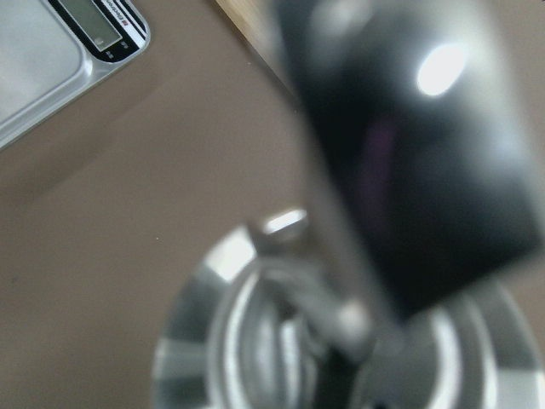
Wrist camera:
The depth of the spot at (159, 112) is 336mm.
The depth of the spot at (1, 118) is 275mm.
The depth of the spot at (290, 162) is 362mm.
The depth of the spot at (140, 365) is 321mm.
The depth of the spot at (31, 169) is 310mm.
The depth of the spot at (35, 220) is 309mm.
